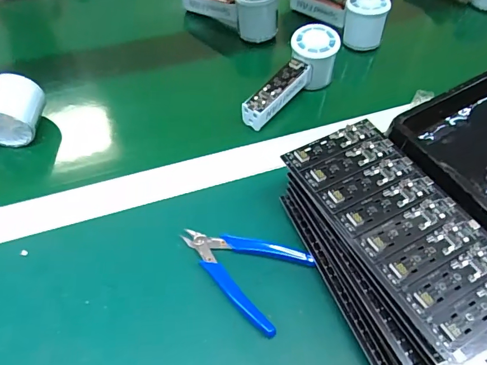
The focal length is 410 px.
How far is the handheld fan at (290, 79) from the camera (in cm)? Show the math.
Edges: (332, 28), (257, 131)
Actual size parallel to the image plane ≈ 15.3 cm
Size in pixels = √((332 − 257)² + (131 − 28)²) = 127 px
Distance = focal length × actual size ÷ size in pixels = 410 × 15.3 ÷ 127 = 49.4 cm
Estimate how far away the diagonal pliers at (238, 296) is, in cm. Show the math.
Edges: (184, 230), (272, 336)
Actual size parallel to the image plane ≈ 12.3 cm
Size in pixels = √((272 − 184)² + (336 − 230)²) = 138 px
Distance = focal length × actual size ÷ size in pixels = 410 × 12.3 ÷ 138 = 36.5 cm
